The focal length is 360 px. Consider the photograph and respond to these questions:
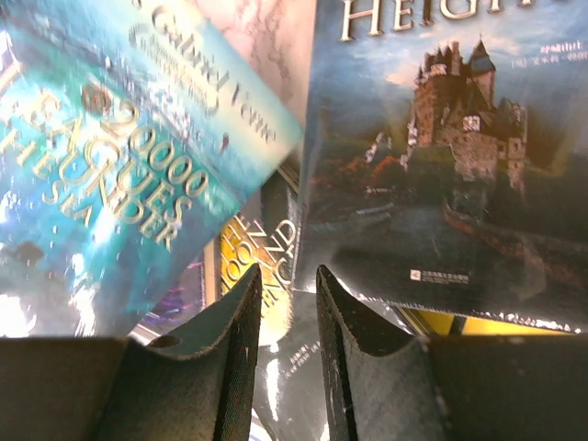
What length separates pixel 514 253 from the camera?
0.143 metres

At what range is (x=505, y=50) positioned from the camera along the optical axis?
0.153 meters

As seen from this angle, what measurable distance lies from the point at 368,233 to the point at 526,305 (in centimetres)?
7.0

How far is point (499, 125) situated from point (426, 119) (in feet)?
0.099

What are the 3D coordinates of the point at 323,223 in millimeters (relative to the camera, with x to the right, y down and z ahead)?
(16, 1, 188)

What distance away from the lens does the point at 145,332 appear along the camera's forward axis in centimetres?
29.3

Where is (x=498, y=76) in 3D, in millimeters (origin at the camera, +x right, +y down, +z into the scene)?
(89, -62, 153)

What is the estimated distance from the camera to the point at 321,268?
140 mm

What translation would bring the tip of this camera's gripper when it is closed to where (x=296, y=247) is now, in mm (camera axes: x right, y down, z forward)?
(4, -7, 46)

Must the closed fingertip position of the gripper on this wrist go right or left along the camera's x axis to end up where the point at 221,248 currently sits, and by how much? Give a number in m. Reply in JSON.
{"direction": "left", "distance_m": 0.051}

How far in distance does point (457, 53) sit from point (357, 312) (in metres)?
0.135

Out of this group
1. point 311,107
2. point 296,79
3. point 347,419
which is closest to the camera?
point 347,419

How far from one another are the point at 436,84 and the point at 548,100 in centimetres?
4.5

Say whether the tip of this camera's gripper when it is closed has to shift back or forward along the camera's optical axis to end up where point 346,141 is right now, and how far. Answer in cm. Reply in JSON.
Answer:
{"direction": "forward", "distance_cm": 3.7}

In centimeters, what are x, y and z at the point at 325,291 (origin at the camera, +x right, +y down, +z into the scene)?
(1.0, 2.2, 11.4)

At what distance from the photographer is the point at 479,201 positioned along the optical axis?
0.496 ft

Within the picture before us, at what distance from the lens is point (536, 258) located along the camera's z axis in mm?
140

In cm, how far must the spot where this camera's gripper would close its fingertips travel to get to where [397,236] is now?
5.5

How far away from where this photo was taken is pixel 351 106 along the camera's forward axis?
0.614 ft

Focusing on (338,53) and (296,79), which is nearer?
(338,53)

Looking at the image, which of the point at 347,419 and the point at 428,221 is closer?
the point at 347,419

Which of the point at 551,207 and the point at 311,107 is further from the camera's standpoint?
the point at 311,107

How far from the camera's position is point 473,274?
149 millimetres

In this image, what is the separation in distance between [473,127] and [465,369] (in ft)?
0.490

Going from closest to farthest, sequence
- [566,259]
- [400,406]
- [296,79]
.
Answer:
1. [400,406]
2. [566,259]
3. [296,79]

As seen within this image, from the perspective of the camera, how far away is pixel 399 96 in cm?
17.5

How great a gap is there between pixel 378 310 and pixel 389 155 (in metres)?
0.074
